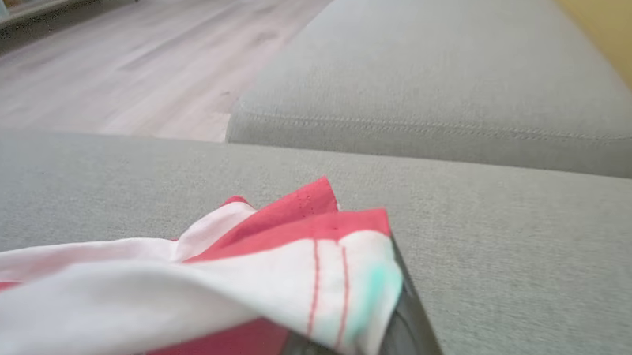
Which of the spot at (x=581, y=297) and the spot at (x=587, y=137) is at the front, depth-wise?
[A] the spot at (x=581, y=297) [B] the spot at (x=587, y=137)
A
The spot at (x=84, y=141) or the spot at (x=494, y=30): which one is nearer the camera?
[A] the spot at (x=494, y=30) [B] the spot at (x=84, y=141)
B
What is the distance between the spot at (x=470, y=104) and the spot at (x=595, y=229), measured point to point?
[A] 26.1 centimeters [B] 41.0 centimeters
A
